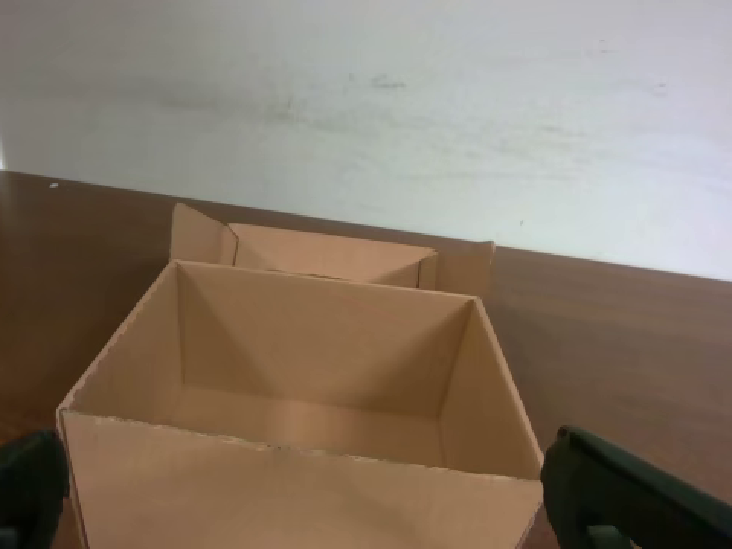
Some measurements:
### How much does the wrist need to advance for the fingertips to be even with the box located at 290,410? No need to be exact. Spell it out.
Nineteen centimetres.

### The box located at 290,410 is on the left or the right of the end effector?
Left.

